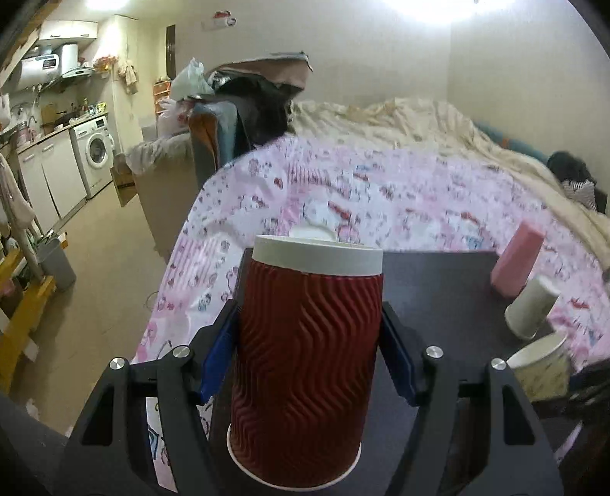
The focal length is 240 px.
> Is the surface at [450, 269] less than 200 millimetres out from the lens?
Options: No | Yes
No
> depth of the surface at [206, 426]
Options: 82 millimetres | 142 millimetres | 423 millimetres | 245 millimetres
142 millimetres
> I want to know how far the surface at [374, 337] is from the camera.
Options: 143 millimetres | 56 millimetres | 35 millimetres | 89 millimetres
89 millimetres
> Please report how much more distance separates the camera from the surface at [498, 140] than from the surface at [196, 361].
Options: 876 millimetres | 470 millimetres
876 millimetres
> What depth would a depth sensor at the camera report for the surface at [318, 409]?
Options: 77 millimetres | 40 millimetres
77 millimetres
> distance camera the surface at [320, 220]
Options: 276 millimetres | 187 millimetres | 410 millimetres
410 millimetres
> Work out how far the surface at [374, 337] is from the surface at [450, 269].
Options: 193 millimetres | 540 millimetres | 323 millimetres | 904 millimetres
323 millimetres
